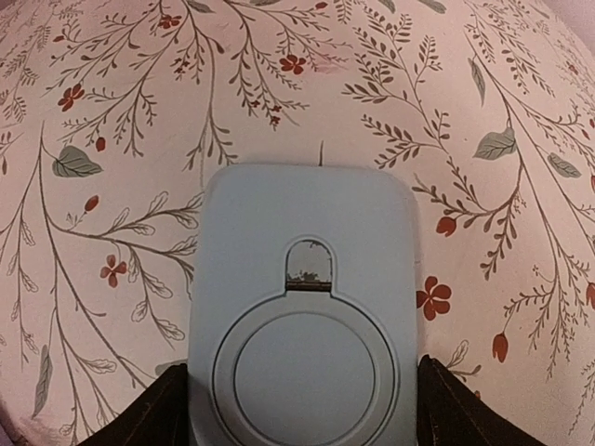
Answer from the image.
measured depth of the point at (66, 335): 9.8 centimetres
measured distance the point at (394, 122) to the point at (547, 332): 12.2 centimetres
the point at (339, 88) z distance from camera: 14.4 centimetres
